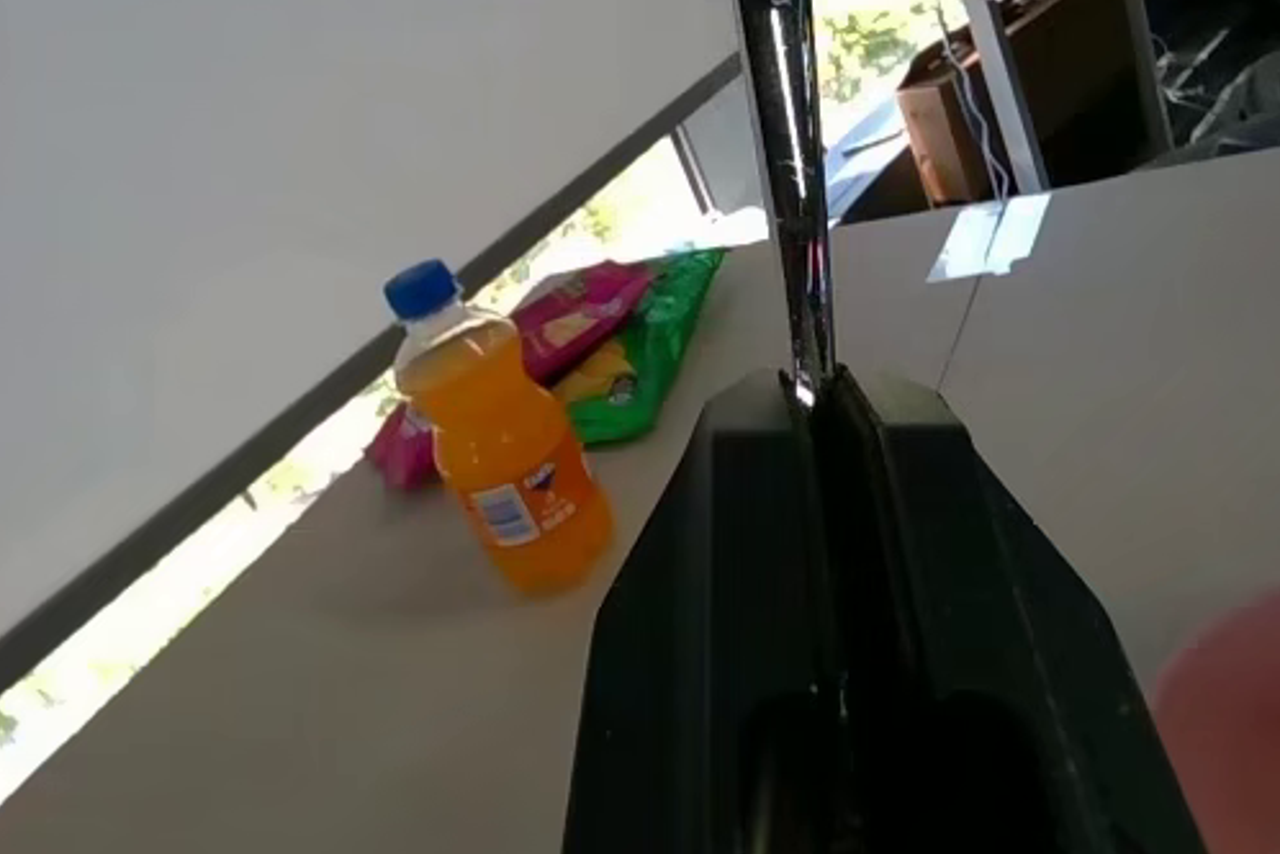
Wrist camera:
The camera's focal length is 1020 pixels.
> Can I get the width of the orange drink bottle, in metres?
Best guess: 0.059 meters.
